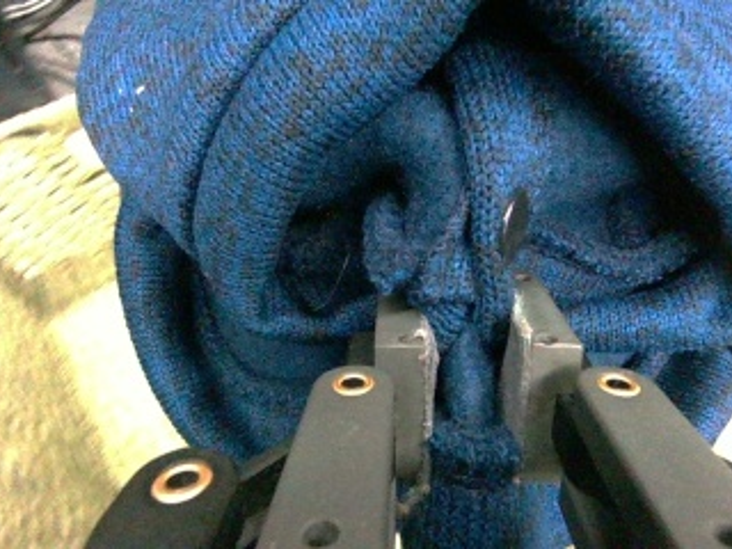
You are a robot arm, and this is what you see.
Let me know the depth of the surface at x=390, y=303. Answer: About 8.9 cm
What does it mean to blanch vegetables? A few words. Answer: Boil briefly, then chill quickly
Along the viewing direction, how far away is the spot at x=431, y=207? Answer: About 8.4 cm
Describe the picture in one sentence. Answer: A dark gripper's two jaws are at a bunched-up piece of blue knitted fabric, with a pale yellowish woven-looking surface to the left.
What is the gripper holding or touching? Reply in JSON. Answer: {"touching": "blue knitted fabric"}
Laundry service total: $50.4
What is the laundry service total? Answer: The laundry service total is $50.4.
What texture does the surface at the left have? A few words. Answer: Woven-looking, slightly blurry
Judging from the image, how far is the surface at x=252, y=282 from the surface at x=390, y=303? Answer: About 2.4 cm
